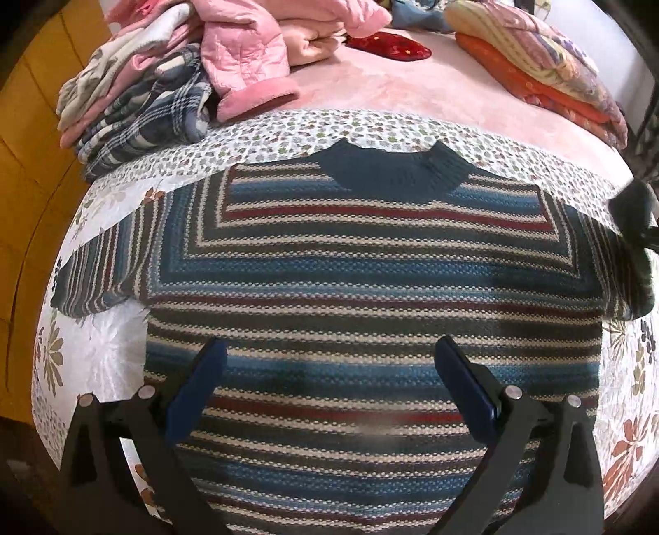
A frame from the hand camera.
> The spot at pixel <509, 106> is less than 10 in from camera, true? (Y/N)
N
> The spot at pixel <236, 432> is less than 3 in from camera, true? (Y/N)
N
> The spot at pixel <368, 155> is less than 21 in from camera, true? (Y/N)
Y
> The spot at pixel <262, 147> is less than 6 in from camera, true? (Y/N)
N
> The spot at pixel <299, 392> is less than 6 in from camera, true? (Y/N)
N
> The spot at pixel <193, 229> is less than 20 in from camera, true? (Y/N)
Y
